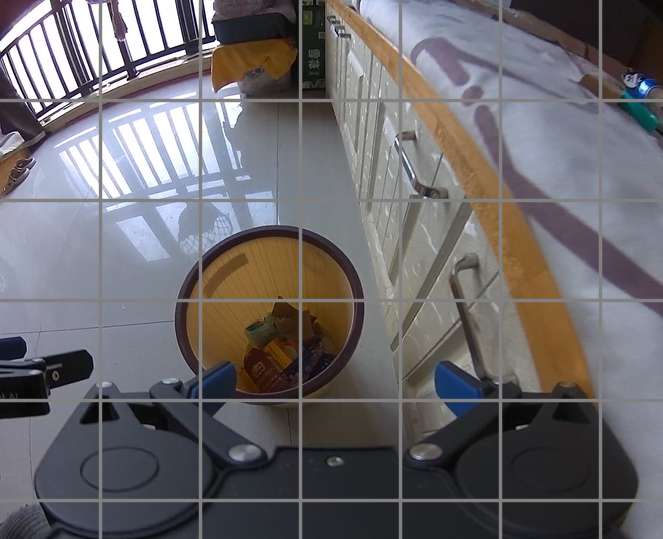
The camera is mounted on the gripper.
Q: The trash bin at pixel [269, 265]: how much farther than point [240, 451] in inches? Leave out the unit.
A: 17.2
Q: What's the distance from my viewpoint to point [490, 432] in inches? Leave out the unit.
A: 2.7
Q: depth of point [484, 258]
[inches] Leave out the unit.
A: 8.0
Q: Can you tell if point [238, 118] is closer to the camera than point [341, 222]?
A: No
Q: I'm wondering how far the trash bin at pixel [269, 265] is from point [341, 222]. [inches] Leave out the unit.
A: 13.3
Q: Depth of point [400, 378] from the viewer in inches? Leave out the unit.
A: 19.2
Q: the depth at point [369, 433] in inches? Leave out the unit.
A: 21.0
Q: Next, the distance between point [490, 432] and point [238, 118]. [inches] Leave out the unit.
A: 51.3
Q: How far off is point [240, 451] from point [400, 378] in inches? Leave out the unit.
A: 18.2
